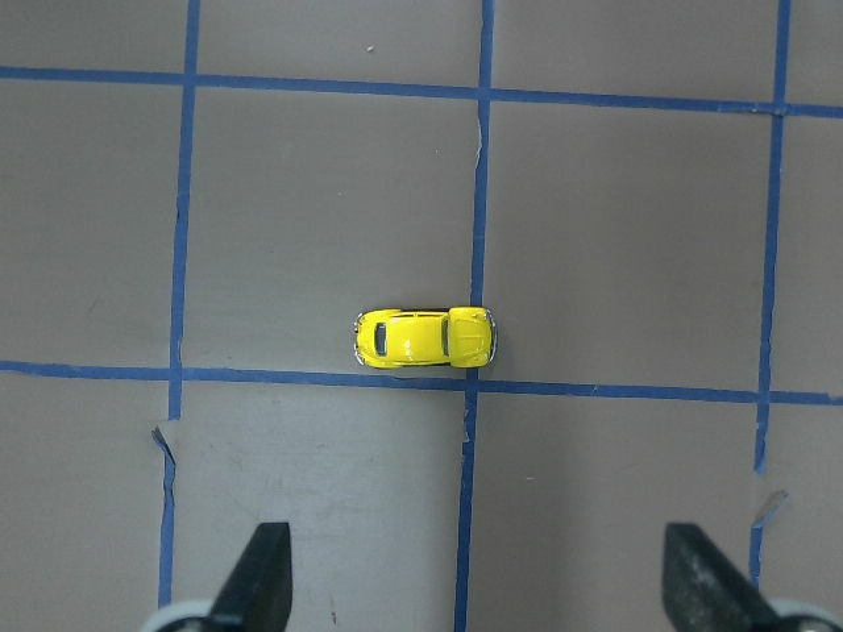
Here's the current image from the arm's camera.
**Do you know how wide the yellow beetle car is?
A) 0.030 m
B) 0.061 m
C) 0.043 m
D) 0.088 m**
C

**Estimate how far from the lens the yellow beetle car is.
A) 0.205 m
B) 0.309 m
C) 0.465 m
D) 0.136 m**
C

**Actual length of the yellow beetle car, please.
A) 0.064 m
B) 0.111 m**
B

